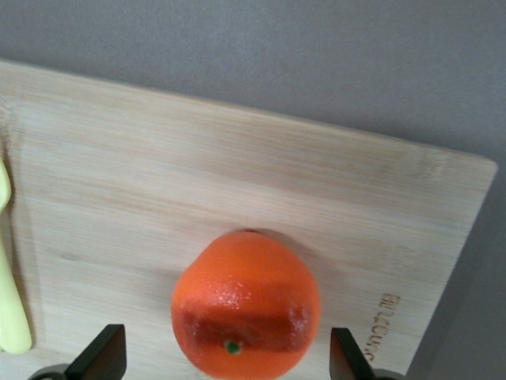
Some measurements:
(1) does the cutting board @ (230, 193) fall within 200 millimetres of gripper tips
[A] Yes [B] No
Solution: A
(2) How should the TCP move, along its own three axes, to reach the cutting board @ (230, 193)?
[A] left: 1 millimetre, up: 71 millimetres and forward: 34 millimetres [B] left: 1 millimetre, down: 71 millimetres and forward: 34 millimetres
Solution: A
